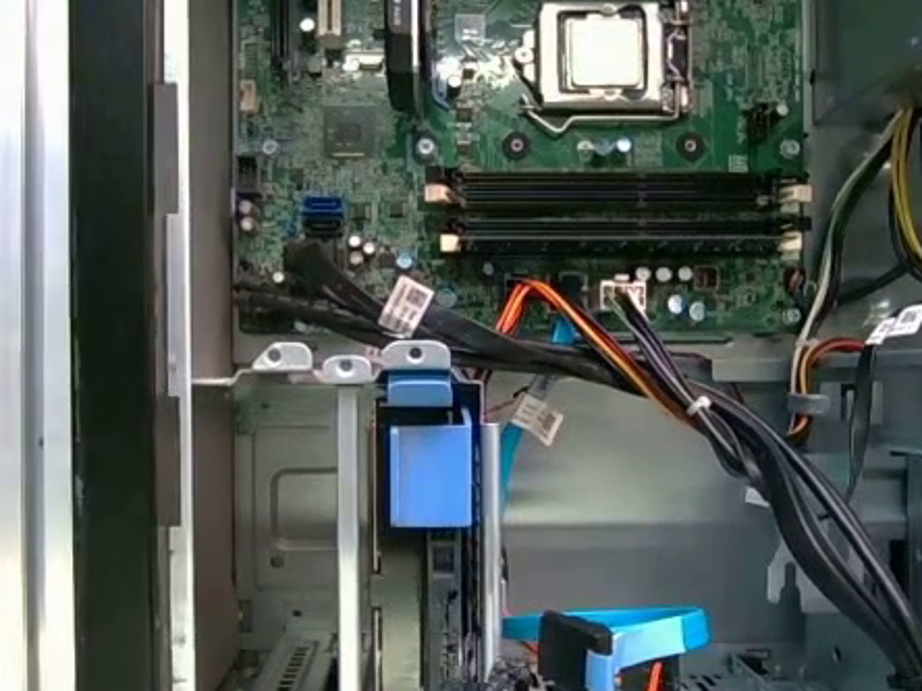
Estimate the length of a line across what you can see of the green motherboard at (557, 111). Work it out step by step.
Physical size ≈ 24.2 cm
Opposite edges: (239, 111), (804, 111)
Size in pixels = 804 − 239 = 565 px
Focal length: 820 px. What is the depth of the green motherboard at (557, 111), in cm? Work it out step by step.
Depth = focal length × physical size ÷ size in pixels = 820 × 24.2 ÷ 565 = 35.1 cm
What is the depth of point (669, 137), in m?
0.351
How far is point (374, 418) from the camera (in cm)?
22.0
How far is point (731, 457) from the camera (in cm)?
29.5
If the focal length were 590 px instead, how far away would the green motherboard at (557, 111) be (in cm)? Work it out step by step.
Depth = focal length × physical size ÷ size in pixels = 590 × 24.2 ÷ 565 = 25.3 cm
